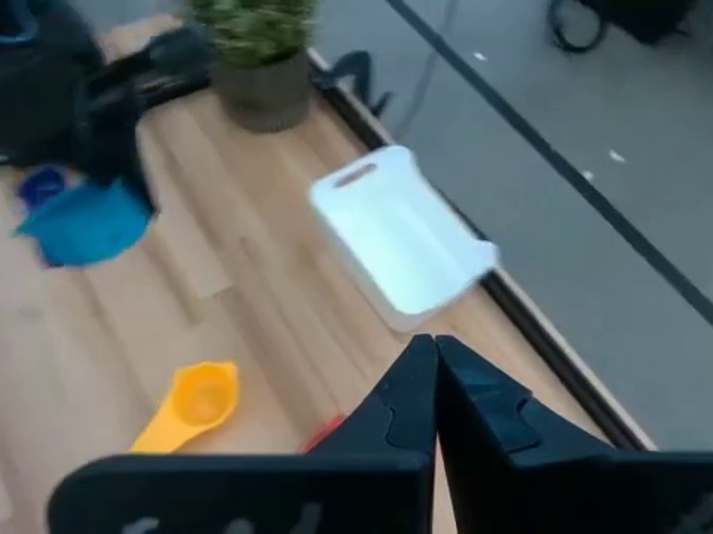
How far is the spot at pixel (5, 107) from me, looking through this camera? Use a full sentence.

In camera coordinates, the spot at pixel (5, 107) has a depth of 24.4cm.

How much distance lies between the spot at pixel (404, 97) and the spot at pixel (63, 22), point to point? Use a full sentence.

Measured point to point, the spot at pixel (404, 97) and the spot at pixel (63, 22) are 180.9cm apart.

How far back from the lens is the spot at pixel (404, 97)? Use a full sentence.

From the lens, the spot at pixel (404, 97) is about 194.9cm away.

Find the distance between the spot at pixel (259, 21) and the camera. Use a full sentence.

The camera is separated from the spot at pixel (259, 21) by 53.7cm.

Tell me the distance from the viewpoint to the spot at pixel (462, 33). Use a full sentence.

Looking through the camera, the spot at pixel (462, 33) is about 215.4cm away.

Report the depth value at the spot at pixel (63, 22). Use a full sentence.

The range from the camera to the spot at pixel (63, 22) is 26.6cm.

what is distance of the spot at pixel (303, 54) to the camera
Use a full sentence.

The spot at pixel (303, 54) is at a depth of 61.1cm.

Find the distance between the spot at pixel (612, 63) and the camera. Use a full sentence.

The z-distance from the camera to the spot at pixel (612, 63) is 210.4cm.

